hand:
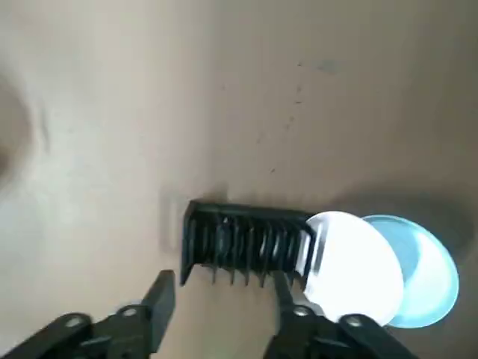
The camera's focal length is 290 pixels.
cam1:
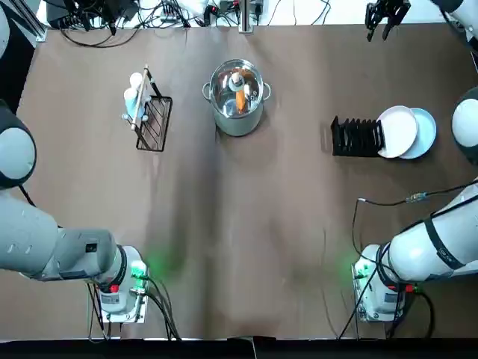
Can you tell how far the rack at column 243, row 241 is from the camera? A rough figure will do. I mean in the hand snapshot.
48 cm
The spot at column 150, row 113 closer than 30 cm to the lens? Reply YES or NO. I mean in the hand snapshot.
NO
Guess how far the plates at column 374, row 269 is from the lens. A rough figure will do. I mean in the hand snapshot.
44 cm
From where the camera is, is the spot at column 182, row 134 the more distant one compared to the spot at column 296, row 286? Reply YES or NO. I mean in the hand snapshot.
NO
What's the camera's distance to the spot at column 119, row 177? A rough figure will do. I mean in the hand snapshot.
50 cm
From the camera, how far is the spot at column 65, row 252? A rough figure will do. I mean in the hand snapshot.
54 cm
